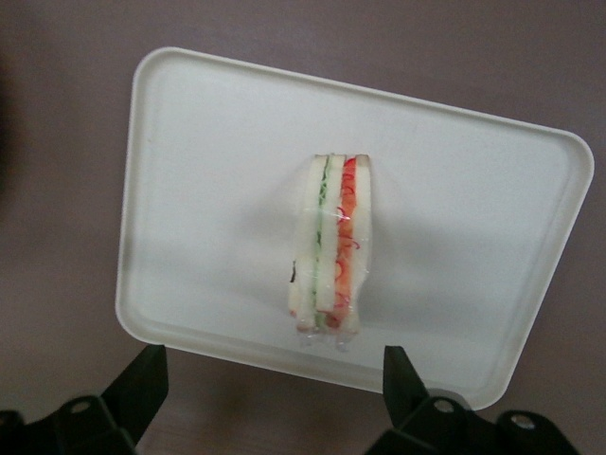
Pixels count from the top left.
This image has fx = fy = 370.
Is the tray at x=189, y=172 less than 0.43 meters away from where the picture was taken? Return a boolean.
true
So how far away from us is the surface at x=261, y=210 in this picture?
0.321 meters
Find the distance between the surface at x=296, y=161 and the camera.
0.309 meters
How far does the sandwich at x=330, y=249 lie from the point of view of this shot?
0.263 meters
distance from camera to the surface at x=578, y=50?
0.276 meters
dist the sandwich at x=330, y=249 to the tray at x=189, y=172?
0.145 meters
